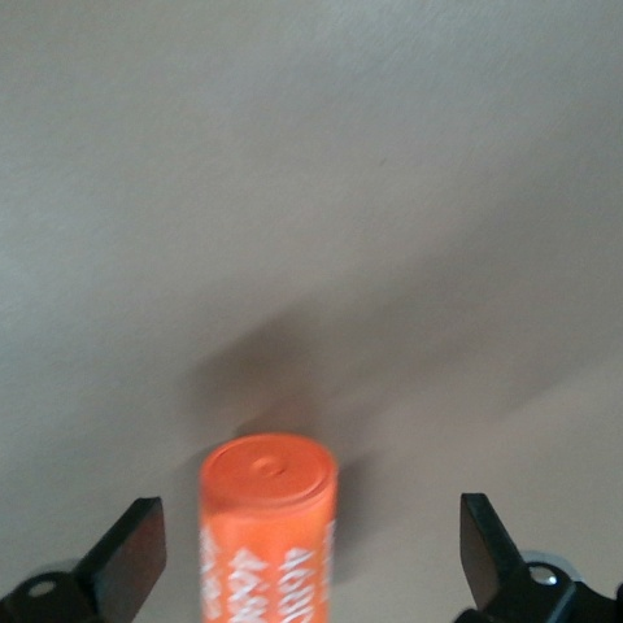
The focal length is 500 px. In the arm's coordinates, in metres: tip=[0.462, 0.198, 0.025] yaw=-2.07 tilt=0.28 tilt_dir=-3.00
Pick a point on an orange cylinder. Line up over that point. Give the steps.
Orange cylinder: pixel (268, 526)
Going straight down, the gripper lands at: (315, 507)
Error right in the picture ≈ -0.015 m
Error up in the picture ≈ -0.001 m
Picture right, in the arm's axes = (cos(yaw), sin(yaw)) = (cos(-2.07), sin(-2.07)) = (-0.479, -0.878)
Picture up, in the arm's axes = (-sin(yaw), cos(yaw)) = (0.878, -0.479)
Move = error right × picture right + error up × picture up = -0.015 × (-0.479, -0.878) + (-0.001) × (0.878, -0.479) = (0.006, 0.014) m
Goal = tip + move = (0.462, 0.198) + (0.006, 0.014) = (0.468, 0.212) m
Distance to move = √(0.006² + 0.014²) = 0.015 m
Lined up already (within 0.02 m)? 0.015 < 0.02, so yes
